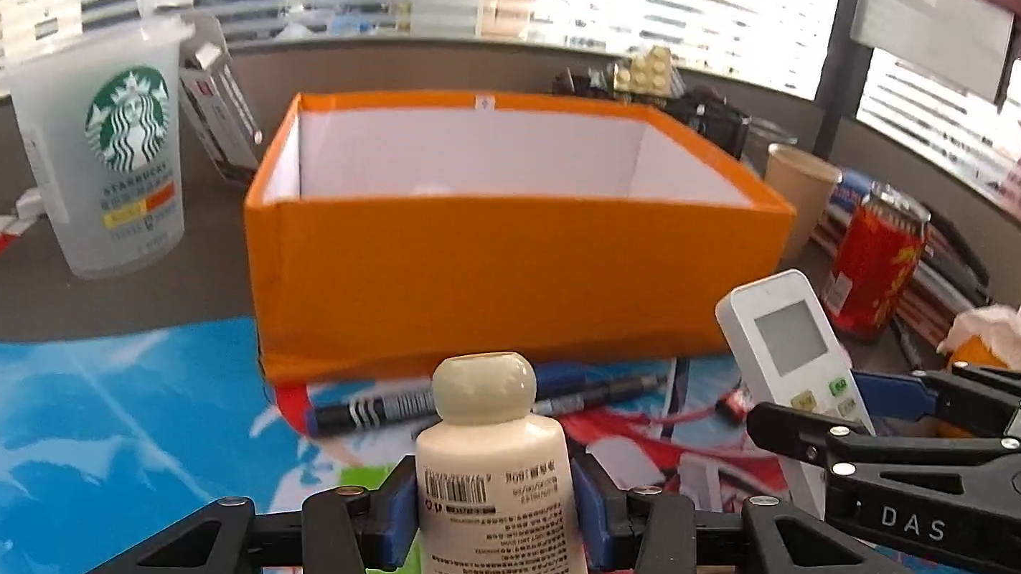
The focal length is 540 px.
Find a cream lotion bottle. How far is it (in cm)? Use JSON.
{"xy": [495, 484], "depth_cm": 11.4}
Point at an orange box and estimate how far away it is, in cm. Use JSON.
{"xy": [415, 228], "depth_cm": 22.3}
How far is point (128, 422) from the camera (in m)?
0.227
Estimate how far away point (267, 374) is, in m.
0.256
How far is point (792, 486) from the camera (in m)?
0.193
